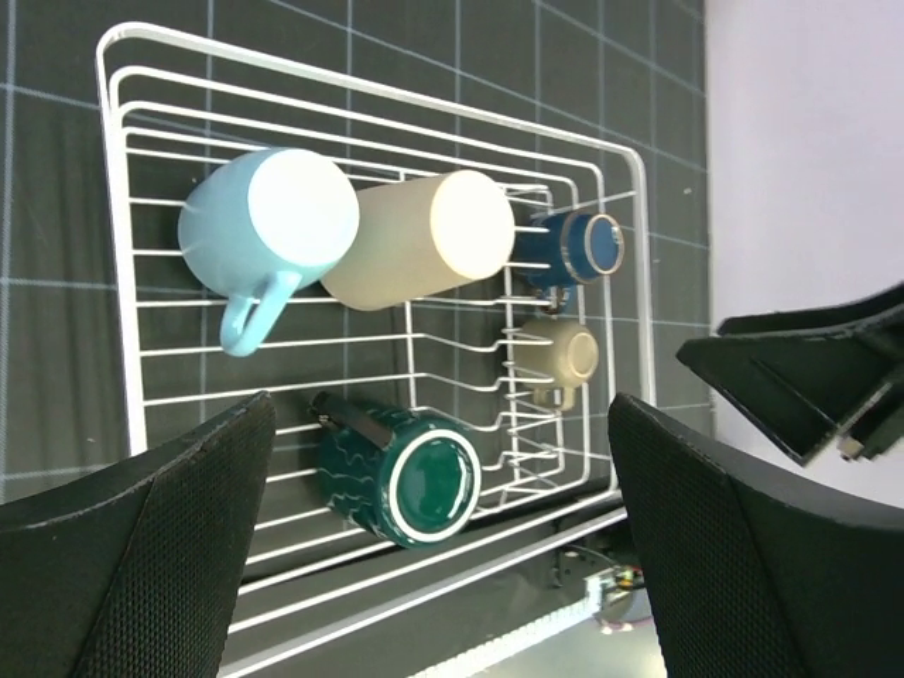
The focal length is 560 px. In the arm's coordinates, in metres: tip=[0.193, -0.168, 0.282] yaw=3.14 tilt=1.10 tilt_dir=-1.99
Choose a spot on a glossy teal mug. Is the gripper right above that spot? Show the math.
Glossy teal mug: pixel (269, 222)
Where the gripper would land: (189, 394)
Gap right in the picture: about 0.002 m
Gap up in the picture: about 0.083 m
Picture right, in the arm's axes = (cos(yaw), sin(yaw)) = (cos(3.14), sin(3.14)) = (-1.000, 0.002)
Picture up, in the arm's axes = (-sin(yaw), cos(yaw)) = (-0.002, -1.000)
Move = gap right * picture right + gap up * picture up = 0.002 * (-1.000, 0.002) + 0.083 * (-0.002, -1.000) = (-0.002, -0.083) m
New position = tip + move = (0.193, -0.168) + (-0.002, -0.083) = (0.191, -0.251) m
Length of the move = sqrt((-0.002)^2 + (-0.083)^2) = 0.083 m
Lined up (within 0.02 m)? 0.083 >= 0.02, so no
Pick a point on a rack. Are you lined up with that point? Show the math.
Rack: pixel (177, 120)
Where the gripper would land: (189, 394)
Gap right in the picture: about -0.015 m
Gap up in the picture: about 0.176 m
Picture right, in the arm's axes = (cos(yaw), sin(yaw)) = (cos(3.14), sin(3.14)) = (-1.000, 0.002)
Picture up, in the arm's axes = (-sin(yaw), cos(yaw)) = (-0.002, -1.000)
Move = gap right * picture right + gap up * picture up = -0.015 * (-1.000, 0.002) + 0.176 * (-0.002, -1.000) = (0.015, -0.176) m
New position = tip + move = (0.193, -0.168) + (0.015, -0.176) = (0.208, -0.344) m
Length of the move = sqrt(0.015^2 + (-0.176)^2) = 0.177 m
Lined up (within 0.02 m)? 0.177 >= 0.02, so no
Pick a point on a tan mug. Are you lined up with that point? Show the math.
Tan mug: pixel (569, 359)
Where the gripper would land: (189, 394)
Gap right in the picture: about 0.279 m
Gap up in the picture: about 0.027 m
Picture right, in the arm's axes = (cos(yaw), sin(yaw)) = (cos(3.14), sin(3.14)) = (-1.000, 0.002)
Picture up, in the arm's axes = (-sin(yaw), cos(yaw)) = (-0.002, -1.000)
Move = gap right * picture right + gap up * picture up = 0.279 * (-1.000, 0.002) + 0.027 * (-0.002, -1.000) = (-0.279, -0.026) m
New position = tip + move = (0.193, -0.168) + (-0.279, -0.026) = (-0.086, -0.194) m
Length of the move = sqrt((-0.279)^2 + (-0.026)^2) = 0.280 m
Lined up (within 0.02 m)? 0.280 >= 0.02, so no
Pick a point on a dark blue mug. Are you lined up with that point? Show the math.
Dark blue mug: pixel (579, 246)
Where the gripper would land: (189, 394)
Gap right in the picture: about 0.261 m
Gap up in the picture: about 0.116 m
Picture right, in the arm's axes = (cos(yaw), sin(yaw)) = (cos(3.14), sin(3.14)) = (-1.000, 0.002)
Picture up, in the arm's axes = (-sin(yaw), cos(yaw)) = (-0.002, -1.000)
Move = gap right * picture right + gap up * picture up = 0.261 * (-1.000, 0.002) + 0.116 * (-0.002, -1.000) = (-0.261, -0.115) m
New position = tip + move = (0.193, -0.168) + (-0.261, -0.115) = (-0.068, -0.283) m
Length of the move = sqrt((-0.261)^2 + (-0.115)^2) = 0.285 m
Lined up (within 0.02 m)? 0.285 >= 0.02, so no
